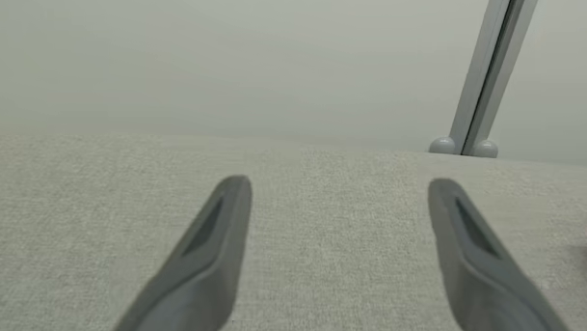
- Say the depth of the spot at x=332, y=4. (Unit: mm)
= 619
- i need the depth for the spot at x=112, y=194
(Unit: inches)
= 12.8
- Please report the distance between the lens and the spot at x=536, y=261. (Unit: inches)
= 11.1
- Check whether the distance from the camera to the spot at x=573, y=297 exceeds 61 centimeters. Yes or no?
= no
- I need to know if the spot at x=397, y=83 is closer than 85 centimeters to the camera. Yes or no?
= yes
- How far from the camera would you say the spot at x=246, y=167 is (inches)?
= 14.5
